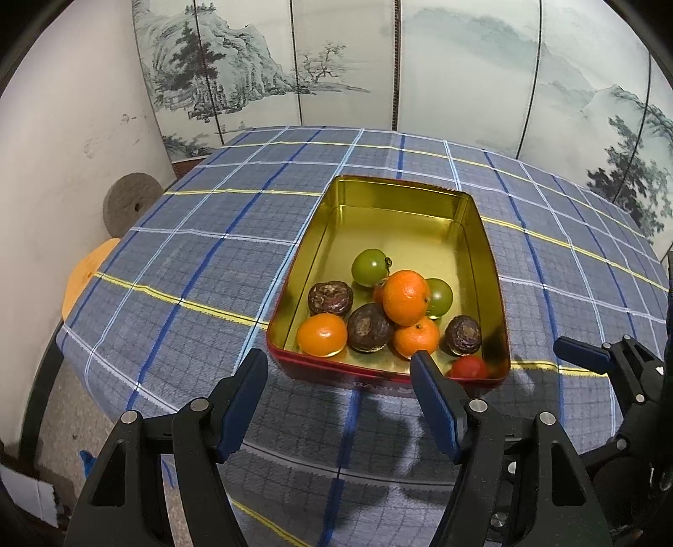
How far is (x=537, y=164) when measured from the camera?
69.9 cm

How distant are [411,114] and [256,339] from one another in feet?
3.02

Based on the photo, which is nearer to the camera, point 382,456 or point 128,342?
point 382,456

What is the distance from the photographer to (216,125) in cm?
112.1

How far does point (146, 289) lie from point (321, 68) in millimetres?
1053

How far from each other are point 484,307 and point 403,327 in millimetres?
91

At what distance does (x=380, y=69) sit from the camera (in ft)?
2.21

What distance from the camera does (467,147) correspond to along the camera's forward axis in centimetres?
51.5

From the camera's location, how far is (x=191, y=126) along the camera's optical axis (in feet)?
3.73

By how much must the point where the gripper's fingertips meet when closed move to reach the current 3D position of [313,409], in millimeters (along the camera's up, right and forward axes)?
(-62, -19, 54)

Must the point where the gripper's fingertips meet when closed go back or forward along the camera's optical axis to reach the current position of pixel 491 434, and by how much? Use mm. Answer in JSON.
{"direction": "back", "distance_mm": 73}

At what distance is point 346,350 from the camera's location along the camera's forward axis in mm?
214

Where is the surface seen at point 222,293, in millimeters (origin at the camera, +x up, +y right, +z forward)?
(-9, -124, 259)

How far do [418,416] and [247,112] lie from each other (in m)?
1.41

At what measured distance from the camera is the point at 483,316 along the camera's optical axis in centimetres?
21.5

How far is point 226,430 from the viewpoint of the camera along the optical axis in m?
0.07

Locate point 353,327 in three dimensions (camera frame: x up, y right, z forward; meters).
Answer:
(-0.035, 0.013, 0.206)

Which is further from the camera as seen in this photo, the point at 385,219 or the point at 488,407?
the point at 385,219

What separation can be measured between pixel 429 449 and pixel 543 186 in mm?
588

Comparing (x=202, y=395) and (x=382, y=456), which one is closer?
(x=382, y=456)

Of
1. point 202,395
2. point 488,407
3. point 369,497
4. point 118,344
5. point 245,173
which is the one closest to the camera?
point 488,407

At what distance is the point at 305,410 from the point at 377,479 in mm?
78

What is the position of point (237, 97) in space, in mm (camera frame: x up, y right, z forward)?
(945, -505, 984)

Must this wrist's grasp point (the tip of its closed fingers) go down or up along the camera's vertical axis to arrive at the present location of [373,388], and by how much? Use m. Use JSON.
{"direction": "down", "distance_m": 0.047}

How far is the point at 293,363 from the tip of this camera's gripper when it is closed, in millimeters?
51

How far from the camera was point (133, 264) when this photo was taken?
29.8cm

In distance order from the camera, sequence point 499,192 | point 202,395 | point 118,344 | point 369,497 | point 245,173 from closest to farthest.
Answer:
1. point 369,497
2. point 202,395
3. point 118,344
4. point 499,192
5. point 245,173
